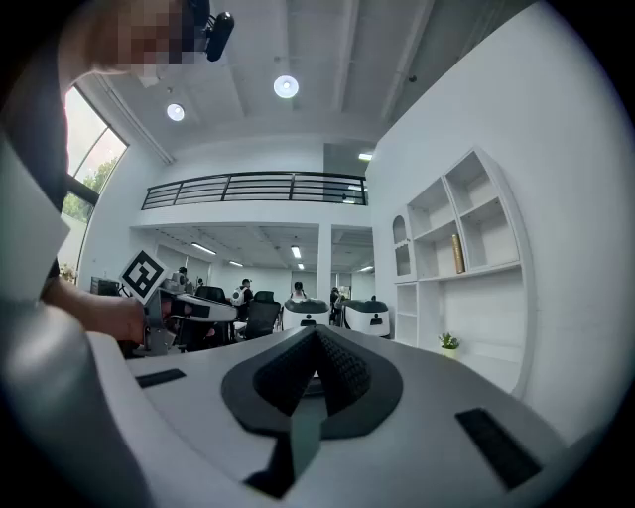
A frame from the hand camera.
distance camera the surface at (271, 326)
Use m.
1.82
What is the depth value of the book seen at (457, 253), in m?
0.67
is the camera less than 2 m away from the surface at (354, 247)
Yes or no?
No.
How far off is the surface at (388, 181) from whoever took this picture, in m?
2.03
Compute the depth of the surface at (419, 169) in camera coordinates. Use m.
1.31
